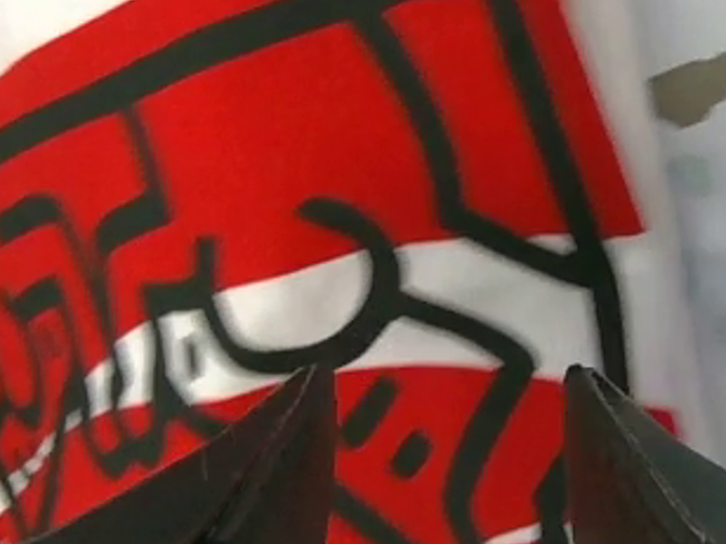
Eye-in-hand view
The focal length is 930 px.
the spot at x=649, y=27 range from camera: 160 mm.
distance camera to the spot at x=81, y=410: 231 mm.
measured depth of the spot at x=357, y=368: 182 mm.
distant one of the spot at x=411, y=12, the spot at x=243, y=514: The spot at x=411, y=12.
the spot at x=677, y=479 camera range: 94 mm.
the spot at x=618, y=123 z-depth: 169 mm.
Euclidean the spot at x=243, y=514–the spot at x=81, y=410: 154 mm.
